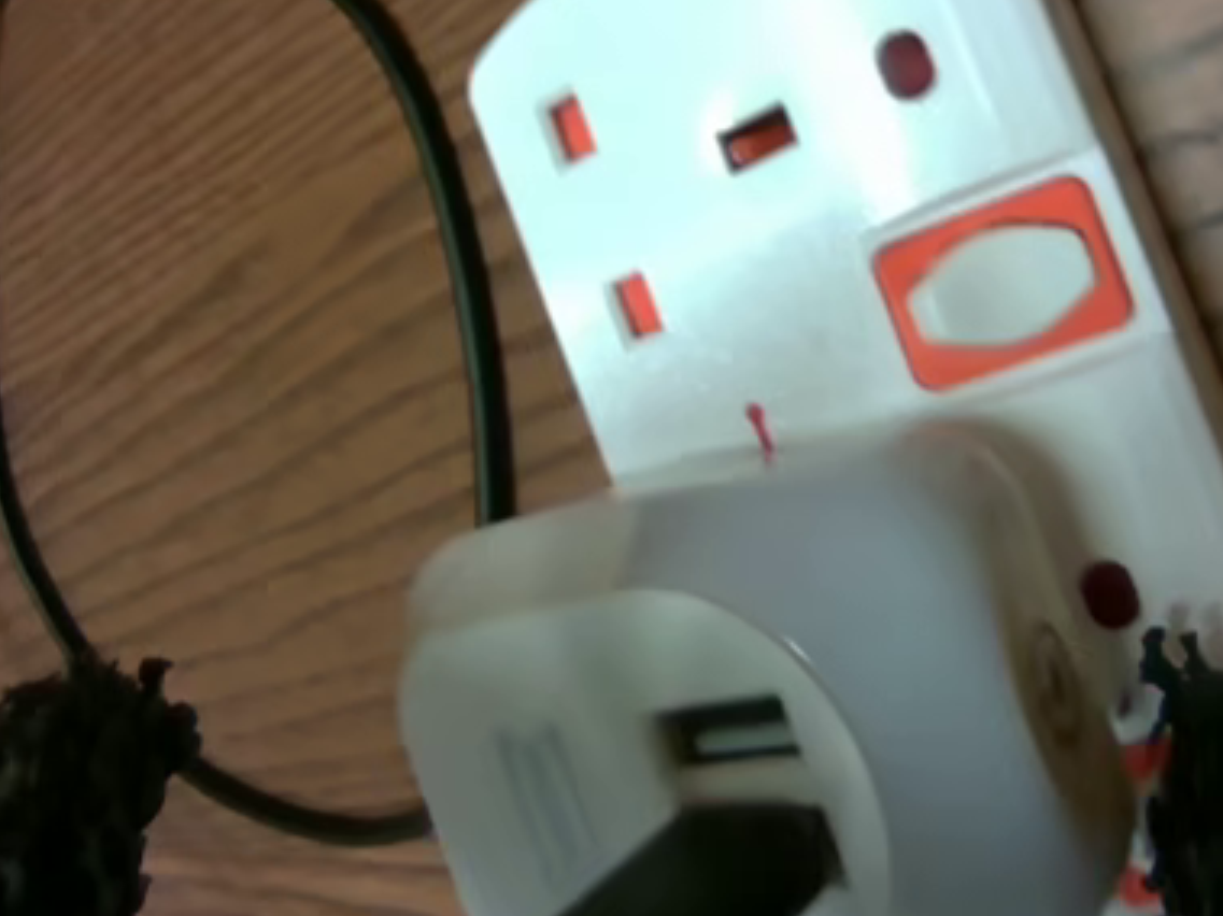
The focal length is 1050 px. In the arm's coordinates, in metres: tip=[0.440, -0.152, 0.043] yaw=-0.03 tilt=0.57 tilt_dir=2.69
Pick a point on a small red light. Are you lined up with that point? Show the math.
Small red light: at (908, 69)
Going straight down, the gripper lands at: (669, 724)
Offset right in the picture ≈ 0.010 m
Offset up in the picture ≈ 0.059 m
Picture right, in the arm's axes = (cos(yaw), sin(yaw)) = (cos(-0.03), sin(-0.03)) = (1.000, -0.030)
Picture up, in the arm's axes = (-sin(yaw), cos(yaw)) = (0.030, 1.000)
Move = offset right * picture right + offset up * picture up = 0.010 * (1.000, -0.030) + 0.059 * (0.030, 1.000) = (0.012, 0.059) m
Goal = tip + move = (0.440, -0.152) + (0.012, 0.059) = (0.452, -0.093) m
Distance to move = sqrt(0.012^2 + 0.059^2) = 0.060 m
Lined up (within 0.02 m)? 0.060 >= 0.02, so no
